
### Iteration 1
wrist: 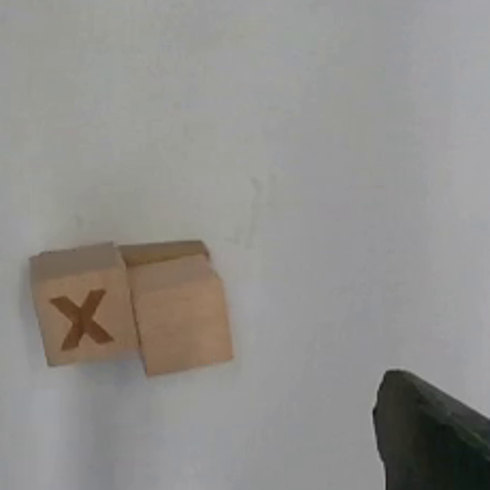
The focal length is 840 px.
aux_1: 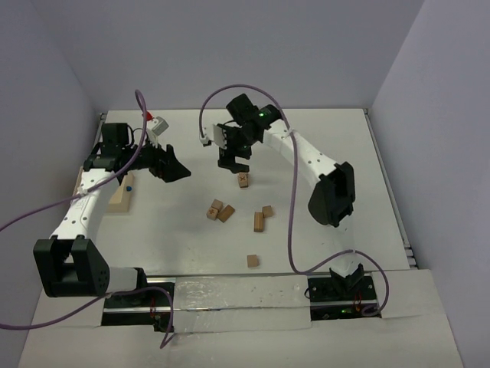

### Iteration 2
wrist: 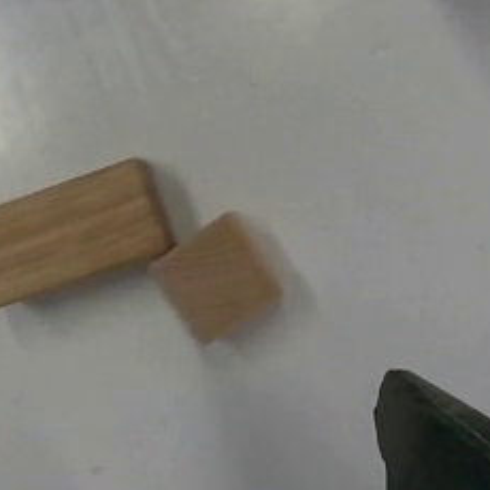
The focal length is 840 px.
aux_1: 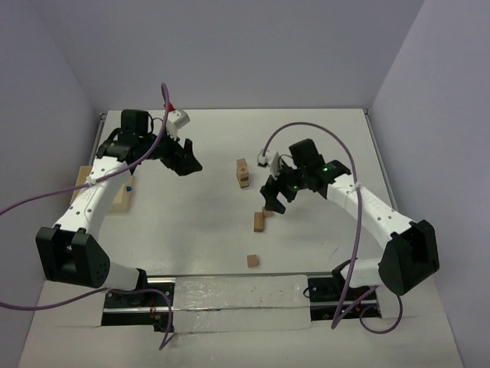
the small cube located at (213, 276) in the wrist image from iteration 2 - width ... 0.033 m
